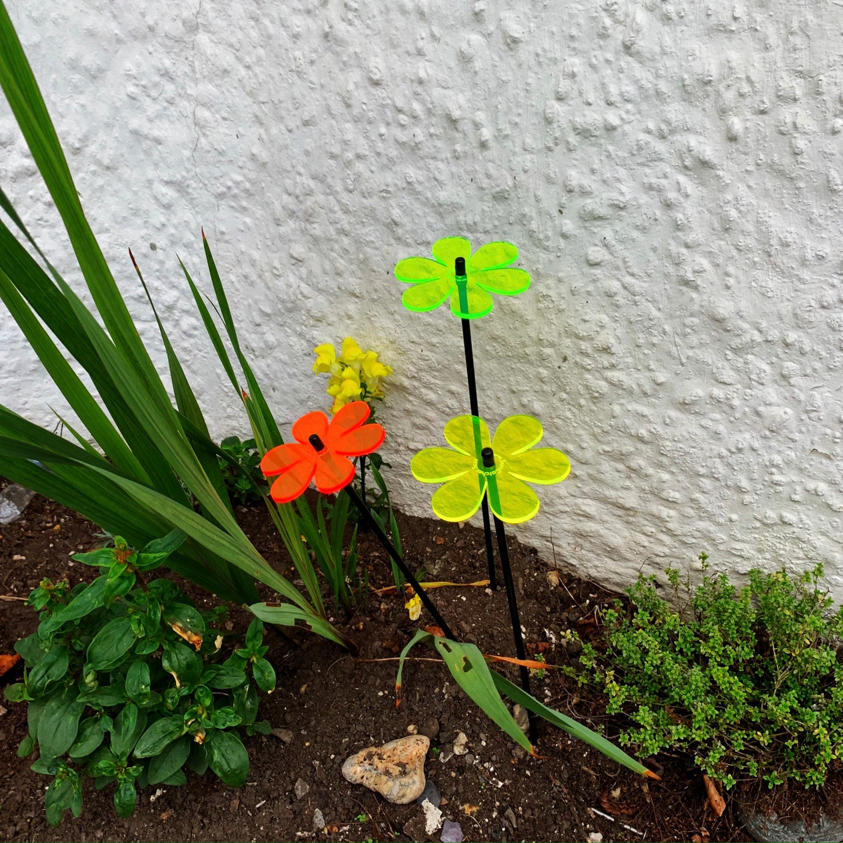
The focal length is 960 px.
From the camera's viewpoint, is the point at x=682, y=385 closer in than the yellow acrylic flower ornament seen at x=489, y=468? No
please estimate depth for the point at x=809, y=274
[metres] 0.680
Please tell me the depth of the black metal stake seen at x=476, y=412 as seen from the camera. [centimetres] 67.5
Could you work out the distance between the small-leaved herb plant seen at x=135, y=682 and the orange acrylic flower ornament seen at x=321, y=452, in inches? 9.1
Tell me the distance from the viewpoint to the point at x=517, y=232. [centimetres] 75.3
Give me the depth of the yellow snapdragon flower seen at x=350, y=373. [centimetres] 83.1
